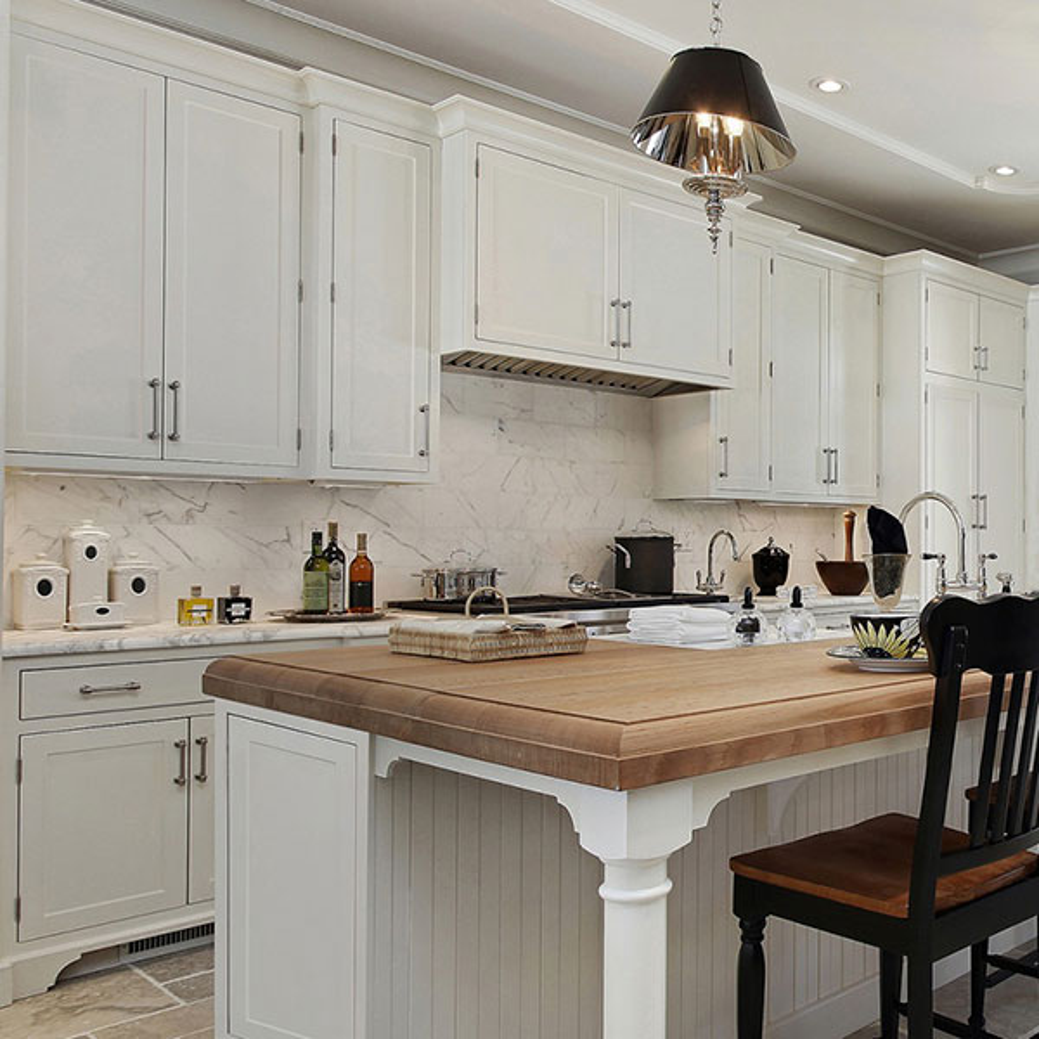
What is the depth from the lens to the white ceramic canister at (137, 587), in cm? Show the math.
Edge pixels: (133, 558), (133, 623)
True size across the view ~ 19.6 cm
Size in the image = 623 - 558 = 65 px
Focal length ~ 1120 px
Distance from the camera = focal length * true size / size in the image = 1120 * 19.6 / 65 = 337.7 cm
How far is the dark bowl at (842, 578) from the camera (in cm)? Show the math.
Edge pixels: (817, 574), (869, 574)
True size across the view ~ 25.0 cm
Size in the image = 869 - 817 = 52 px
Distance from the camera = focal length * true size / size in the image = 1120 * 25.0 / 52 = 538.5 cm
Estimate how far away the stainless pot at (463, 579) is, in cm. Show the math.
Edge pixels: (423, 598), (497, 568)
True size across the view ~ 29.9 cm
Size in the image = sqrt((497 - 423)**2 + (598 - 568)**2) = 80 px
Distance from the camera = focal length * true size / size in the image = 1120 * 29.9 / 80 = 418.6 cm
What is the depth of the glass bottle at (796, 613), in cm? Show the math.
Edge pixels: (796, 585), (796, 641)
True size across the view ~ 13.6 cm
Size in the image = 641 - 585 = 56 px
Distance from the camera = focal length * true size / size in the image = 1120 * 13.6 / 56 = 272.0 cm
